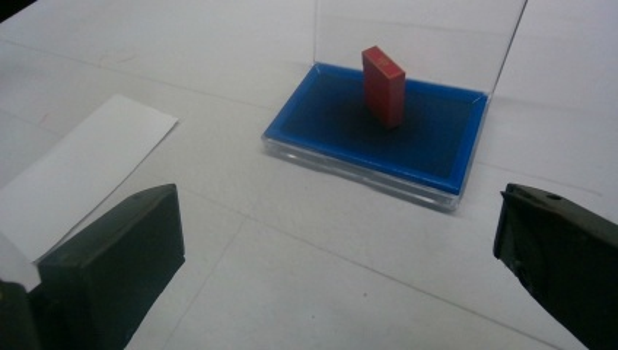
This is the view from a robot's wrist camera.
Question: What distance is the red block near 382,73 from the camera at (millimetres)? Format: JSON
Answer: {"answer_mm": 182}

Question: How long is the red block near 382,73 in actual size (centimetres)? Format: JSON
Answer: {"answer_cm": 4.7}

